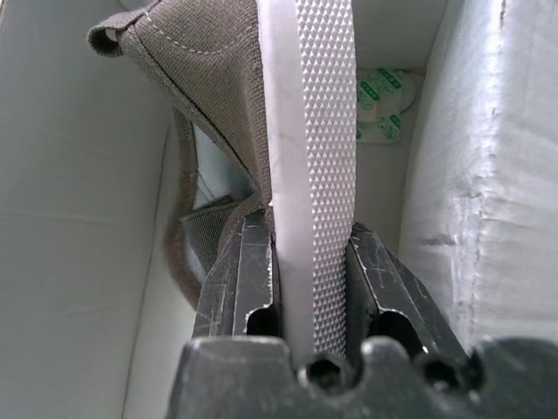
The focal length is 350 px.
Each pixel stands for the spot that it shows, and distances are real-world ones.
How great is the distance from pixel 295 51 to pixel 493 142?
49mm

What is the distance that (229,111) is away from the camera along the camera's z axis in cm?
9.3

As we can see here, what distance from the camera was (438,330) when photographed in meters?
0.059

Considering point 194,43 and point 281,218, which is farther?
point 194,43

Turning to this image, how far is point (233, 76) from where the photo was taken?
0.280ft

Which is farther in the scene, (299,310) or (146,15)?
(146,15)

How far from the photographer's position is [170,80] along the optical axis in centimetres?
9.6

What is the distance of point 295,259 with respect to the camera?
0.068 meters

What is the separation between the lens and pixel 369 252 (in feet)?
0.226

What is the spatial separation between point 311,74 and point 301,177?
0.020 m

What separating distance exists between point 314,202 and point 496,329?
0.157 ft

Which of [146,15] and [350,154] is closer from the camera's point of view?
[350,154]

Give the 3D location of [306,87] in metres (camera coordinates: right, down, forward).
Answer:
(0.006, -0.023, 0.066)

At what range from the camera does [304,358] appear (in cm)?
6.8

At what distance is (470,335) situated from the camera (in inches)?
2.89

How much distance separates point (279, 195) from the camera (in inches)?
2.63

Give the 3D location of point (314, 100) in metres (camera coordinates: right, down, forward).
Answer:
(0.007, -0.021, 0.067)

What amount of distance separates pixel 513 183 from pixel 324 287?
0.156 feet

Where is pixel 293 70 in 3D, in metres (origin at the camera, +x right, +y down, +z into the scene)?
(0.003, -0.026, 0.065)
